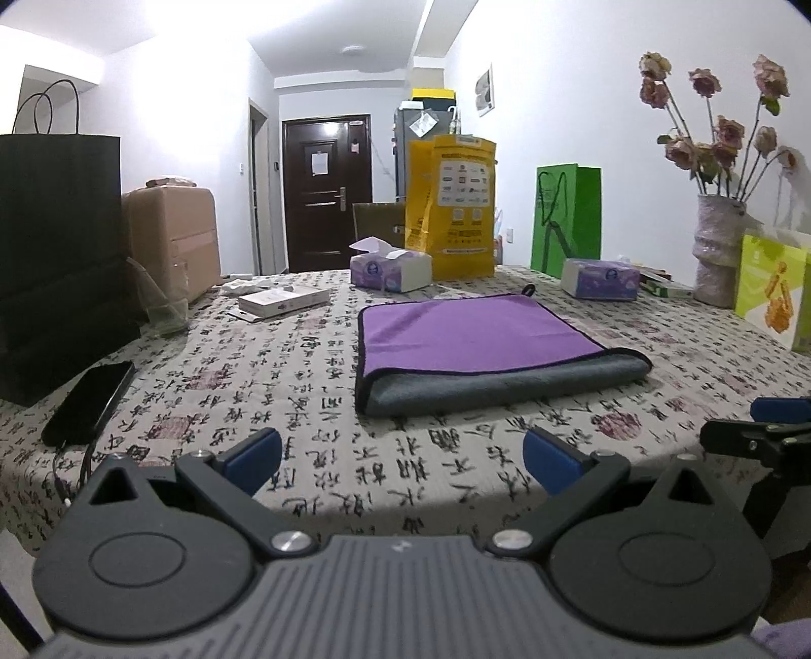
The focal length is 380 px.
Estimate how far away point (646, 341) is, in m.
0.43
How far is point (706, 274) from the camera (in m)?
0.61
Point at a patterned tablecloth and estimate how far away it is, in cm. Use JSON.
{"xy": [264, 390], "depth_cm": 33.8}
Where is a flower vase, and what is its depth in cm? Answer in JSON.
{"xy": [715, 248], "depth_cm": 56.7}
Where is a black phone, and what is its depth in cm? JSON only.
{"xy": [88, 402], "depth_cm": 27.7}
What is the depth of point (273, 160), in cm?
409.7
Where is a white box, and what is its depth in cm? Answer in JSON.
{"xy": [281, 300], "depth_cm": 56.4}
